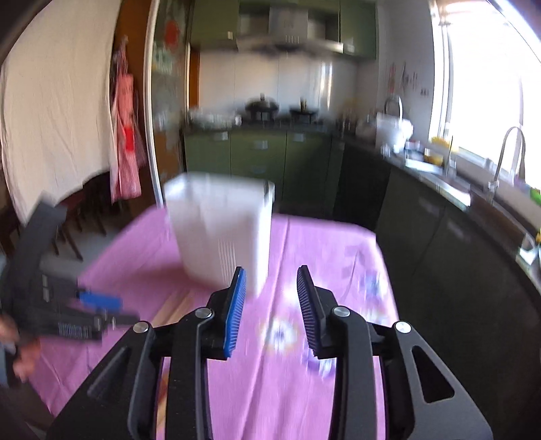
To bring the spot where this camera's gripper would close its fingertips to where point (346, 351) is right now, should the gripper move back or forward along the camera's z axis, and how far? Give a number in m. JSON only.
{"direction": "back", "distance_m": 0.074}

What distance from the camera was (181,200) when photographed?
0.239 m

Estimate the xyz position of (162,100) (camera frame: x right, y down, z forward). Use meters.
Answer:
(-0.736, -0.856, 1.125)

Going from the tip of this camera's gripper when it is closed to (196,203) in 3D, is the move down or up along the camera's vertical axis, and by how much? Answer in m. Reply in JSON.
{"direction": "up", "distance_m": 0.059}

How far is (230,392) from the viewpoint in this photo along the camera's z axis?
0.595 feet

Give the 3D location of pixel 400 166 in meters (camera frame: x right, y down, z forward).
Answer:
(0.617, -0.267, 0.812)

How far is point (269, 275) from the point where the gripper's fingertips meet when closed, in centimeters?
23.1

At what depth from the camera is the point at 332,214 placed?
176.6cm

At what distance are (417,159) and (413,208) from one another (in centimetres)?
43.0

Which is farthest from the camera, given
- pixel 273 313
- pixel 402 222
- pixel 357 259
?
pixel 402 222

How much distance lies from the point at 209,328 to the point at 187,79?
6.813 feet

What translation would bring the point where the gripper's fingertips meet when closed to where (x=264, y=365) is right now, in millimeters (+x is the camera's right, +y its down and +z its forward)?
(-7, 140, 87)

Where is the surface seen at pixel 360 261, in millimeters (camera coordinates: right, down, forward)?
(185, 77, 386)

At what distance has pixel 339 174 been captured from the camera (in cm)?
155.3

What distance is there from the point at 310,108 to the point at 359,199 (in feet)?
3.368

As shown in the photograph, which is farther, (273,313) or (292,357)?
(273,313)

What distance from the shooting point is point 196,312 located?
7.7 cm

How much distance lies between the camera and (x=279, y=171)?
181.1cm

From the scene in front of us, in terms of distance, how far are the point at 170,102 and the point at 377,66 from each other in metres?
1.897

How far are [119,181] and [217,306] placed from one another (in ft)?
4.373

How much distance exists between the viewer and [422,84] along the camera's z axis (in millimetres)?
990

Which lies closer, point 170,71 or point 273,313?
point 273,313

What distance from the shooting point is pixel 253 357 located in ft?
0.740

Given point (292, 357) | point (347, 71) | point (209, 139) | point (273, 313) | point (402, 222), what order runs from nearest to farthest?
point (292, 357) → point (273, 313) → point (402, 222) → point (209, 139) → point (347, 71)

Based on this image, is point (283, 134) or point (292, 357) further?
point (283, 134)

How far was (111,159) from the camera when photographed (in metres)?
0.951

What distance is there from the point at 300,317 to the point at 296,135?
162.7 cm
